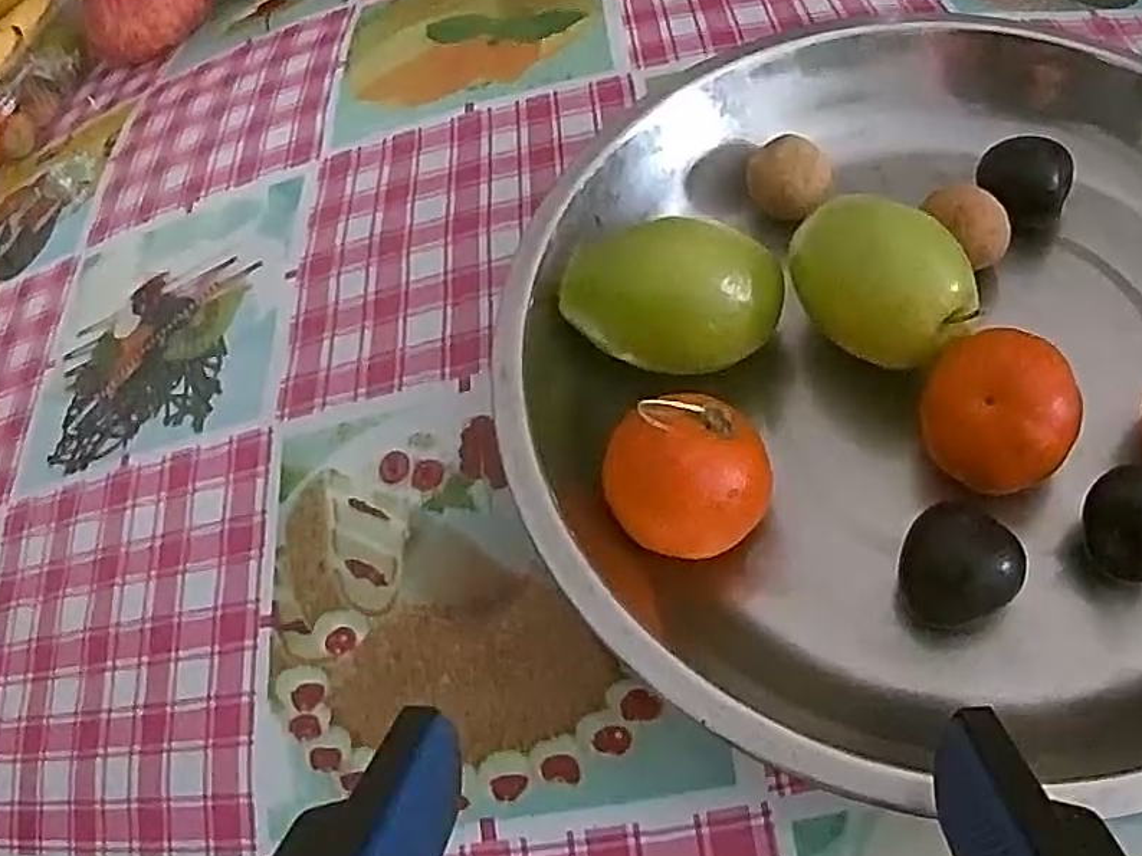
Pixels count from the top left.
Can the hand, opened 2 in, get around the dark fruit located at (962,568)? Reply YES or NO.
YES
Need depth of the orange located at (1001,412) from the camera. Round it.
7 in from the camera.
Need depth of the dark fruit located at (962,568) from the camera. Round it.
Looks like 7 in.
